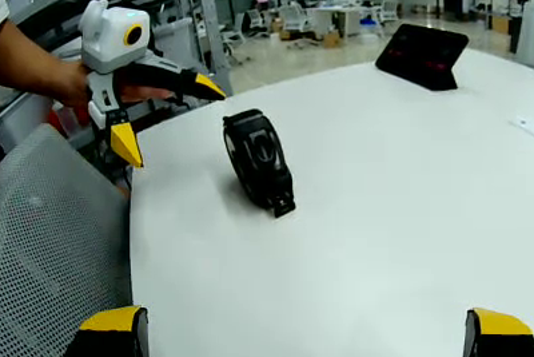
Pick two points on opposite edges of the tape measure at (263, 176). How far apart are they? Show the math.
Real size ≈ 11.4 cm
Opposite edges: (242, 112), (277, 216)
Size in the image = sqrt((277 - 242)^2 + (216 - 112)^2) = 110 px
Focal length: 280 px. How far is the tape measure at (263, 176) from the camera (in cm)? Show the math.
Depth = focal length * real size / size in the image = 280 * 11.4 / 110 = 29.0 cm
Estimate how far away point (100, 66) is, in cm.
23.1
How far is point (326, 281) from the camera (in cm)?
20.4
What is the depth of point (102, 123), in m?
0.23
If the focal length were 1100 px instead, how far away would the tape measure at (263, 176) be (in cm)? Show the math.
Depth = focal length * real size / size in the image = 1100 * 11.4 / 110 = 114.0 cm
